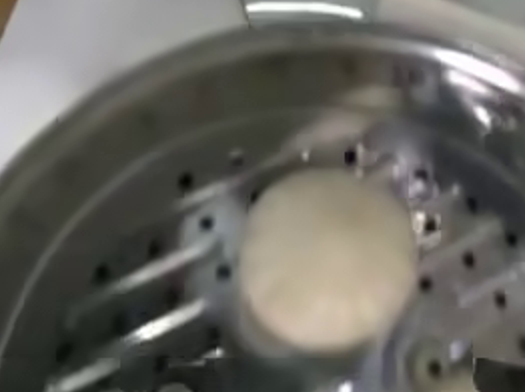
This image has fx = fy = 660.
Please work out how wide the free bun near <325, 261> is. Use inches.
I'd estimate 2.9 inches.
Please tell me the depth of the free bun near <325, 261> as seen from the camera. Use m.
It's about 0.256 metres away.
